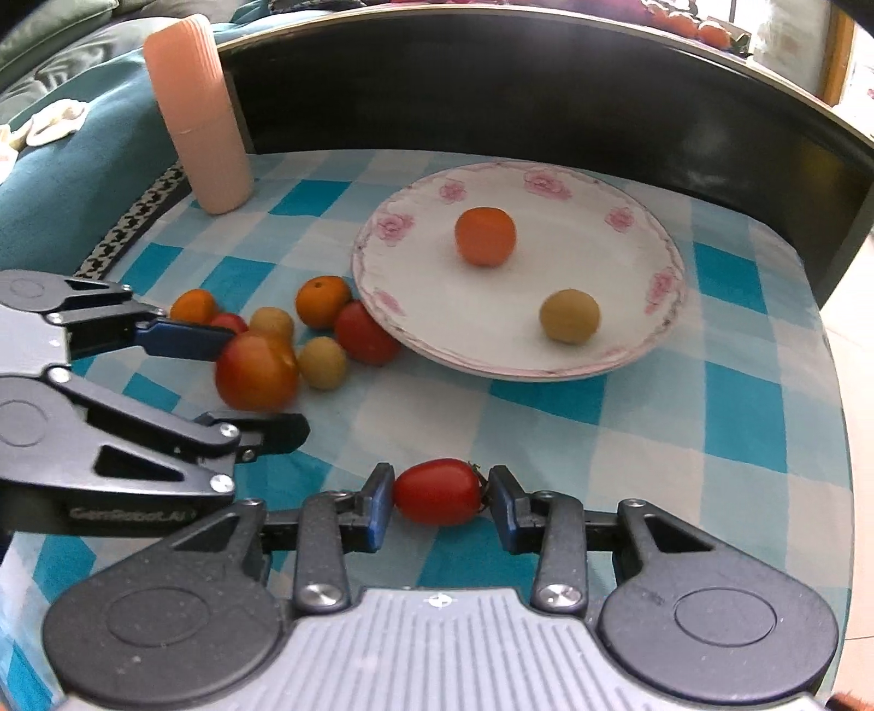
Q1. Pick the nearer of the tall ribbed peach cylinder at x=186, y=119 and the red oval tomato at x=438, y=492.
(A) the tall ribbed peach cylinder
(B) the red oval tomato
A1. B

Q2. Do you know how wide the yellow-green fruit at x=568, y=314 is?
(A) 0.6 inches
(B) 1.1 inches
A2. B

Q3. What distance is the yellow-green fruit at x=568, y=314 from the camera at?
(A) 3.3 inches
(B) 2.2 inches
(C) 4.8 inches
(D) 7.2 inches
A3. D

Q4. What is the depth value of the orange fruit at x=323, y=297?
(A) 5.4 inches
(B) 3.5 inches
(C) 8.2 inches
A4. C

